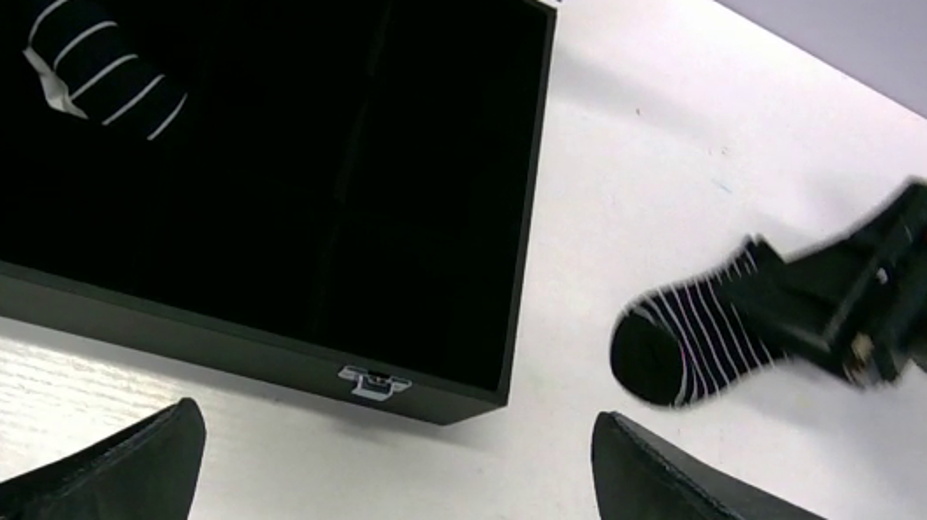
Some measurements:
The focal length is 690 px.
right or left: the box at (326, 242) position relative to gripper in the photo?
Left
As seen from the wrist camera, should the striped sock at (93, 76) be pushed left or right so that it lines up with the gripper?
Right
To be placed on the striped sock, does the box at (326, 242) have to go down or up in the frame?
Up
